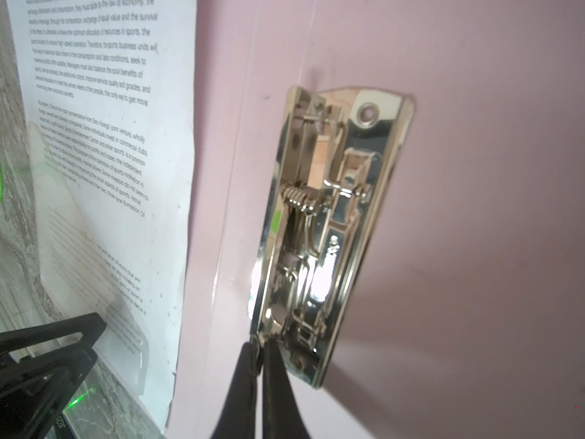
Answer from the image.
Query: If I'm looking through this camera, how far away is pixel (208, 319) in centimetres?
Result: 11.6
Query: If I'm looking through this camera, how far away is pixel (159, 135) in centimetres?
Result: 11.0
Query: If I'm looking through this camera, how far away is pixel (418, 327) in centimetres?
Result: 7.8
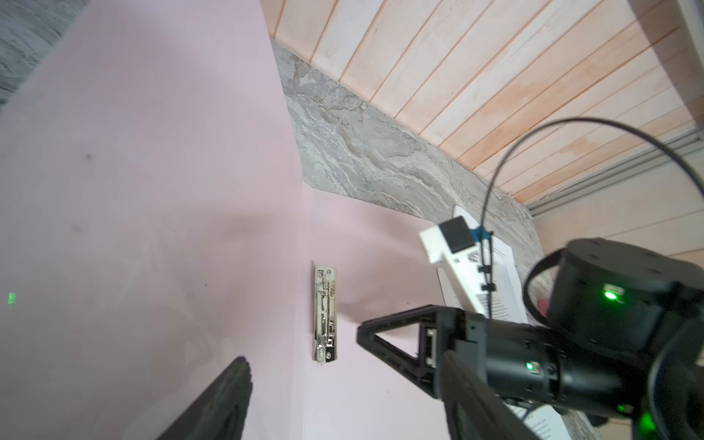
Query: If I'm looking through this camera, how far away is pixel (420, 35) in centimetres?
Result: 43.2
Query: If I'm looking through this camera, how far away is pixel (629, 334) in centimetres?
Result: 15.2
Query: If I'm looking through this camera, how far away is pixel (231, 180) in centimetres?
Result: 28.3
